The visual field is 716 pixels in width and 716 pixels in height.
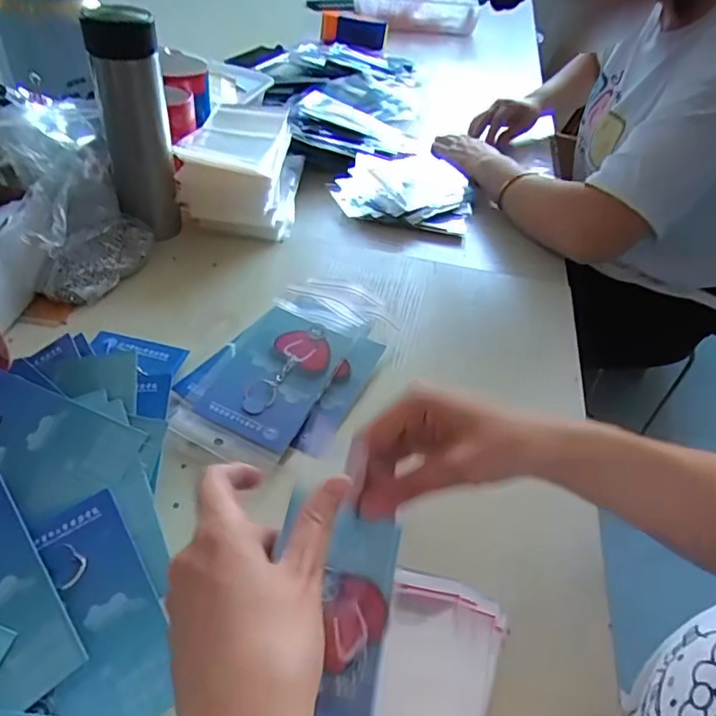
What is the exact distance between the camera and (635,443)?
347 mm

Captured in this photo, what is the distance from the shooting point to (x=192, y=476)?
1.373ft

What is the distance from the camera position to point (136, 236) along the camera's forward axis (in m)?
0.62

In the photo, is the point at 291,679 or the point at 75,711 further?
the point at 75,711

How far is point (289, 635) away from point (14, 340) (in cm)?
44.6

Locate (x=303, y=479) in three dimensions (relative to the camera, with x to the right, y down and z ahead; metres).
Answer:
(-0.042, 0.093, 0.430)

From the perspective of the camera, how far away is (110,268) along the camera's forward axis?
1.914 feet

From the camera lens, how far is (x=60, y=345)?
0.45 metres

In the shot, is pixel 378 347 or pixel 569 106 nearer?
pixel 378 347

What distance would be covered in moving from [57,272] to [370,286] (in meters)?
0.32

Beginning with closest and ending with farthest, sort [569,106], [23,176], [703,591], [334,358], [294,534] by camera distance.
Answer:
[294,534], [703,591], [334,358], [23,176], [569,106]

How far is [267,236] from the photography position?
2.249 feet

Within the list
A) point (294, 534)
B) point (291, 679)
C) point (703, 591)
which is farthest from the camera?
point (703, 591)

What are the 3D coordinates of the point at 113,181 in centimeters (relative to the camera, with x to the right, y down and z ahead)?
(-27.8, -20.0, 64.1)

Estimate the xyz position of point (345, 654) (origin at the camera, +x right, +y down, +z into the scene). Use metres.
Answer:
(-0.006, 0.149, 0.283)

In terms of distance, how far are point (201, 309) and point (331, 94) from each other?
75.4cm

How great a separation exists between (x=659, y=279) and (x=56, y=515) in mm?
867

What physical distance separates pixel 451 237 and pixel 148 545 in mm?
544

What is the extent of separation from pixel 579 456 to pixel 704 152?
51.8 centimetres

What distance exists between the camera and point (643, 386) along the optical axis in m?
1.19

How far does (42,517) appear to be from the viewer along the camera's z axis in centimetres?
35.1

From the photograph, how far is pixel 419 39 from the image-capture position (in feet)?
8.50

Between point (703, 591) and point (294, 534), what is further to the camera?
point (703, 591)
